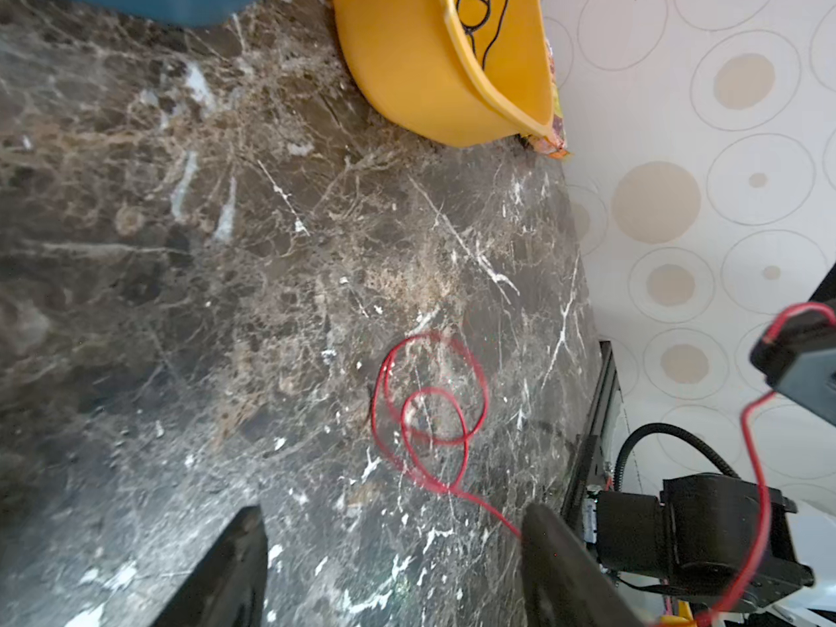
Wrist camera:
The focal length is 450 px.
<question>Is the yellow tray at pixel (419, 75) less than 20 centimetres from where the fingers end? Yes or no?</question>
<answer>yes</answer>
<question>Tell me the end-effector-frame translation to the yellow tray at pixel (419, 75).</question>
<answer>1.4 centimetres to the right / 7.3 centimetres up / 15.0 centimetres forward</answer>
